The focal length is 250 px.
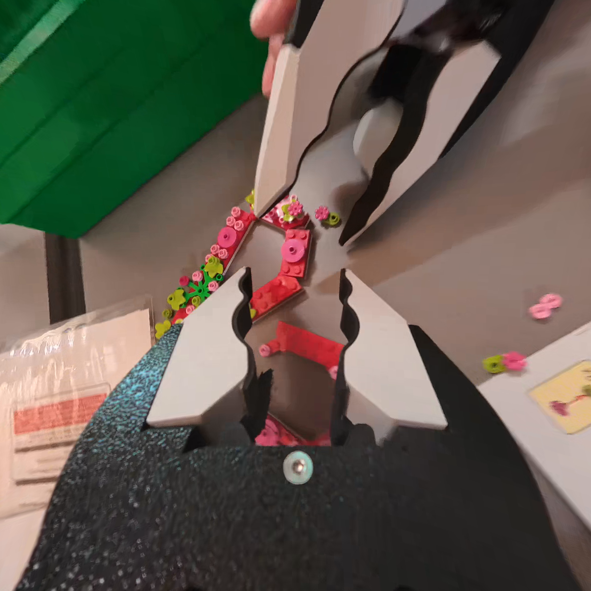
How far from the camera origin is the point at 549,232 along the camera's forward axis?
135mm

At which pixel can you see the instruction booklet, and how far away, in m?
(559, 400), 0.123 m

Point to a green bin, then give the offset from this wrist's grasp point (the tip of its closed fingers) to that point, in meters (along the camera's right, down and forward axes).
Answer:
(112, 96), offset (-0.118, -0.113, 0.007)

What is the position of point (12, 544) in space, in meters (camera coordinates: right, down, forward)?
(-0.237, 0.208, 0.207)

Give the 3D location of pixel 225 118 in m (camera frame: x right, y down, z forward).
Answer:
(-0.060, -0.152, 0.212)

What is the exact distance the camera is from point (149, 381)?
0.071 metres

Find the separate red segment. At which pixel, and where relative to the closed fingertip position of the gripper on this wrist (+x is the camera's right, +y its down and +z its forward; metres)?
(307, 343), offset (0.007, 0.046, 0.003)

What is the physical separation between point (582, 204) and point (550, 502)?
153mm

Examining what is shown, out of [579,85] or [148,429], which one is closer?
[148,429]

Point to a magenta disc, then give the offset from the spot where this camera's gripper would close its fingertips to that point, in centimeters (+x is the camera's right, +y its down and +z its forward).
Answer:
[292,251], offset (-0.2, -1.4, 0.9)

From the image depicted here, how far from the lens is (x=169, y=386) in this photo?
0.069 m

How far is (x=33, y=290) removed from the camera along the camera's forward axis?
25.1 centimetres

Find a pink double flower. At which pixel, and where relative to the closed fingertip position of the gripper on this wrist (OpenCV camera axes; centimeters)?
[543, 307], offset (12.8, 2.1, -2.4)

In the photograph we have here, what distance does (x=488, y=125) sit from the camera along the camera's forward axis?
0.498 ft

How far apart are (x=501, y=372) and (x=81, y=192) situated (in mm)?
320

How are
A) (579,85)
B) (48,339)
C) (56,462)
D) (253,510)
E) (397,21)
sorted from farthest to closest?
(48,339)
(56,462)
(579,85)
(397,21)
(253,510)

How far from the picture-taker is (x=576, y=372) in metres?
0.123

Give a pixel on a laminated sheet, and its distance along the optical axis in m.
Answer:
[64,383], 0.218 m

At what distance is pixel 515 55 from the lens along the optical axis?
0.104 metres

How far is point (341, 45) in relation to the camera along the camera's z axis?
0.084 m

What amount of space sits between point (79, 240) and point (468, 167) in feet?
1.083

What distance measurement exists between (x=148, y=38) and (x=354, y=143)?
13.4 centimetres

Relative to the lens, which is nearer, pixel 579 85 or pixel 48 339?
pixel 579 85
